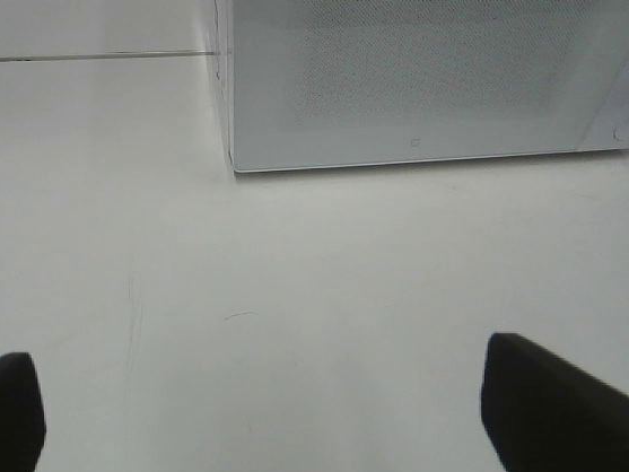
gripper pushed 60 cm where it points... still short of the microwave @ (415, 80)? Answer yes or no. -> no
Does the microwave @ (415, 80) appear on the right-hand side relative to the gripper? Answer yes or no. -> yes
